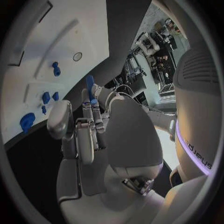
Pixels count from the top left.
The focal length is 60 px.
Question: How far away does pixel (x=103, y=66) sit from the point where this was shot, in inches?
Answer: 10.0 in

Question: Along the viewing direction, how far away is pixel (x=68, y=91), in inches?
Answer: 8.3 in

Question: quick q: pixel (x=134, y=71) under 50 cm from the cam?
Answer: No

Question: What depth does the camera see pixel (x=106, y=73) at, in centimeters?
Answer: 35.2 cm

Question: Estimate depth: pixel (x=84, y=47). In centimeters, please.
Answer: 10.2 cm

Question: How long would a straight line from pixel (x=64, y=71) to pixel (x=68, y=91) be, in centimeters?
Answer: 11.1 cm

